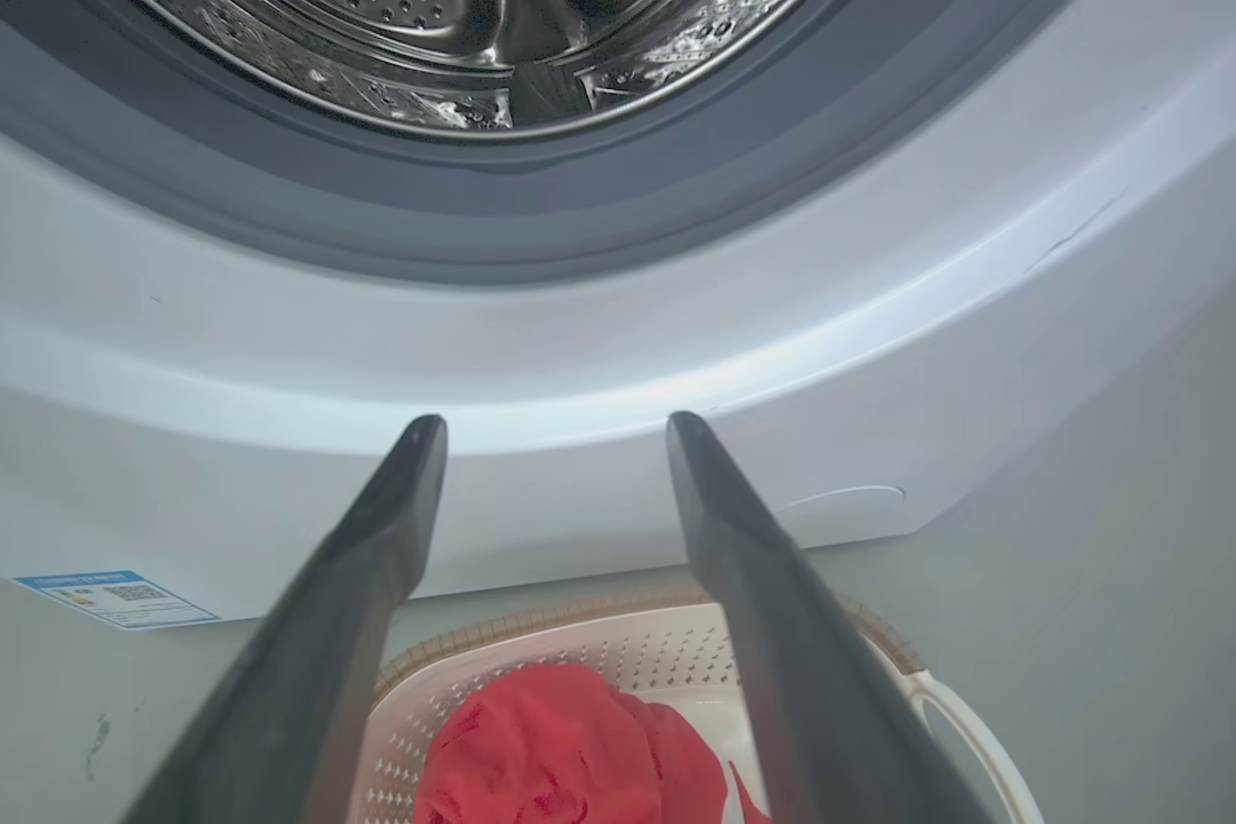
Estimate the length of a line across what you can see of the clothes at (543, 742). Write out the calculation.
True size ≈ 15.2 cm
Endpoints: (432, 742), (705, 742)
Size in pixels = 705 − 432 = 273 px
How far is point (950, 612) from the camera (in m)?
0.442
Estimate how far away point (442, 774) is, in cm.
28.2
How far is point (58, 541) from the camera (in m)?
0.282
